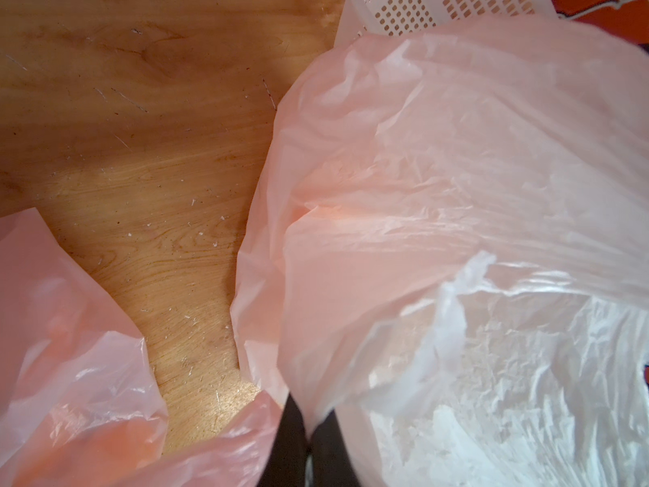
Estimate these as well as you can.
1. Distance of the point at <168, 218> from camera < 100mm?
No
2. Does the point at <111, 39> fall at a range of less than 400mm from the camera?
Yes
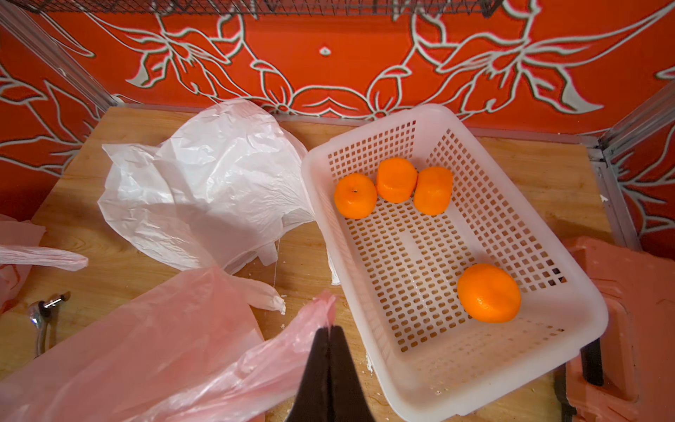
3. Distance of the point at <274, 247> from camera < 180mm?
No
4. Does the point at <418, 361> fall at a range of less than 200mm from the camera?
No
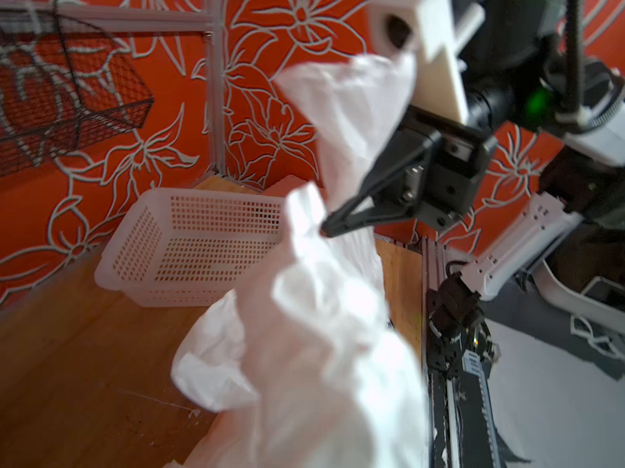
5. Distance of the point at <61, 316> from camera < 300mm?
No
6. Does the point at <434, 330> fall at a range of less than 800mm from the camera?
Yes
